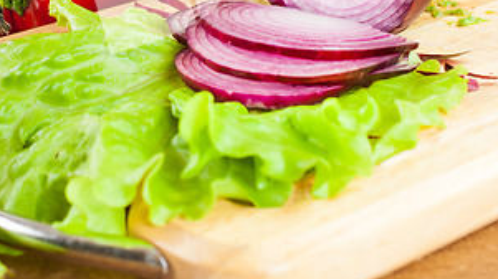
longest extent of the sliced red onion ring near column 295, row 32: 7.9 cm.
depth to the sliced red onion ring near column 295, row 32: 49.5 cm.
